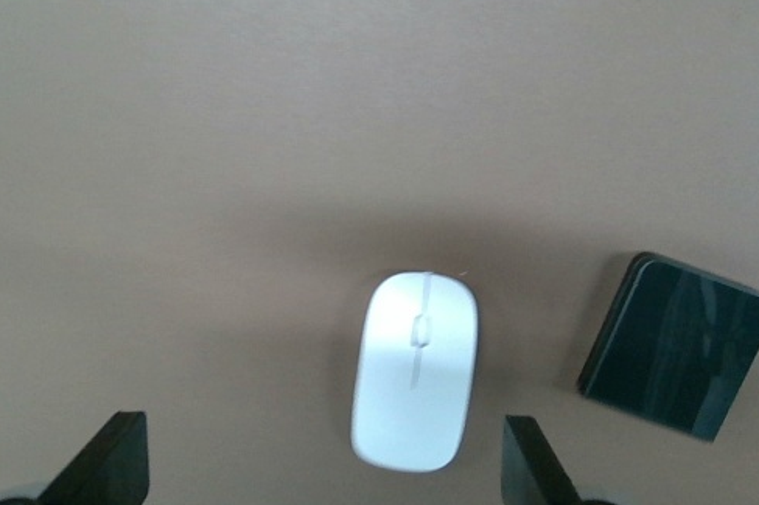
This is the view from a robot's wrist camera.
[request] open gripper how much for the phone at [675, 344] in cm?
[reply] about 7.8 cm
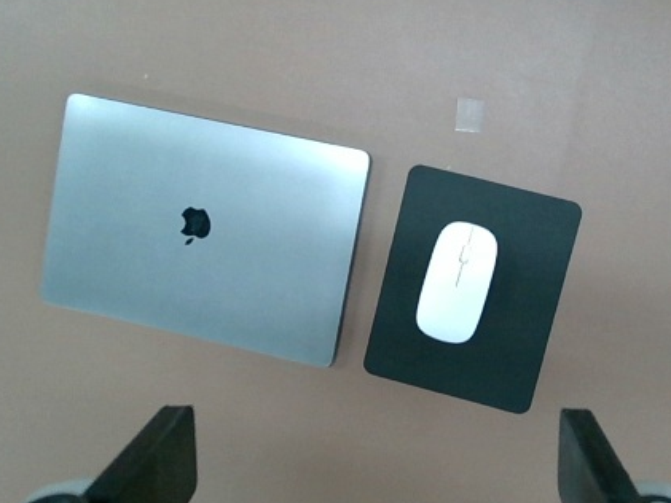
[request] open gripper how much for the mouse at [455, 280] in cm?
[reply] about 5.9 cm
